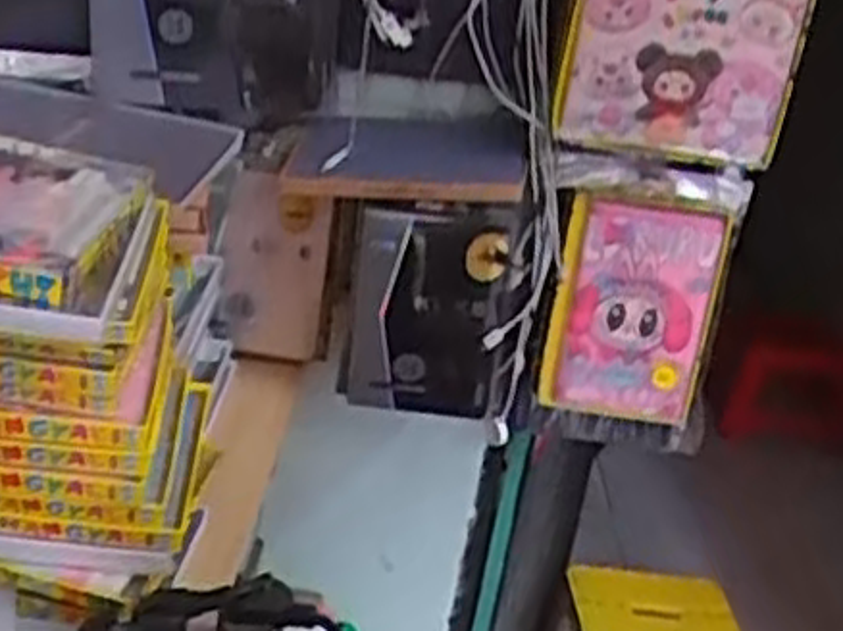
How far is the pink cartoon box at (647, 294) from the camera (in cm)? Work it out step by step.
Edges: (657, 198), (612, 418)
Actual size ≈ 22.4 cm
Apparent size = sqrt((657 - 612)^2 + (418 - 198)^2) = 225 px
Focal length ≈ 1240 px
Distance from the camera = focal length * actual size / apparent size = 1240 * 22.4 / 225 = 123.4 cm
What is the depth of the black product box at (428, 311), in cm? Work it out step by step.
Edges: (440, 212), (413, 411)
Actual size ≈ 19.7 cm
Apparent size = sqrt((440 - 413)^2 + (411 - 212)^2) = 201 px
Distance from the camera = focal length * actual size / apparent size = 1240 * 19.7 / 201 = 121.5 cm
